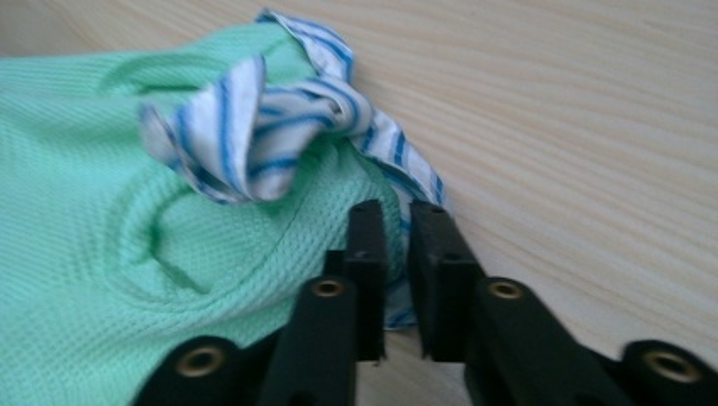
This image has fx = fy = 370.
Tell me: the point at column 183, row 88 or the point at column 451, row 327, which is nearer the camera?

point at column 451, row 327

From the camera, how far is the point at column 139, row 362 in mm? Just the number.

89

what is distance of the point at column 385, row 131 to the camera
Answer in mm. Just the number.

123

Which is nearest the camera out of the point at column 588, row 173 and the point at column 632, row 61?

point at column 588, row 173

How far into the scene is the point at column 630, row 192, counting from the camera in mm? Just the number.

137

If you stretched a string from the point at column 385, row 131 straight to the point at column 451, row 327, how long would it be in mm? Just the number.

71

